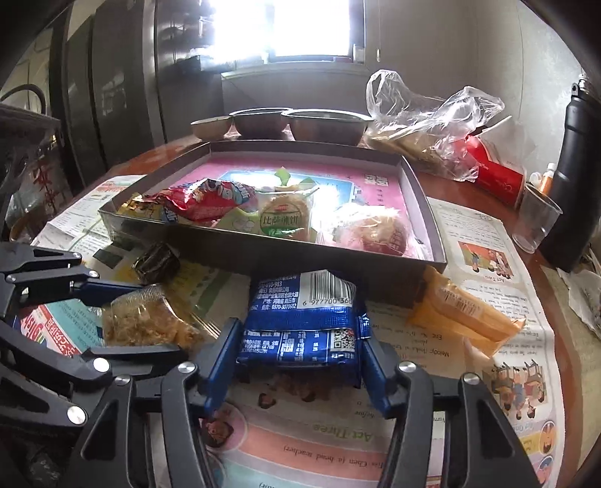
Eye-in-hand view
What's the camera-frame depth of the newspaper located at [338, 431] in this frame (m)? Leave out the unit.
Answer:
0.085
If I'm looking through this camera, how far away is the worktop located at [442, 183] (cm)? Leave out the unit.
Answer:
30.9
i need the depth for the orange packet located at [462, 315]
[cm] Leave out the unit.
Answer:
9.5
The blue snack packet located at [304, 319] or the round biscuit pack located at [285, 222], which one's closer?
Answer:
blue snack packet
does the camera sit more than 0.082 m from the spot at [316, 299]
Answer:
Yes.
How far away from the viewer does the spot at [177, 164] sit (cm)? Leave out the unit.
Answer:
27.3
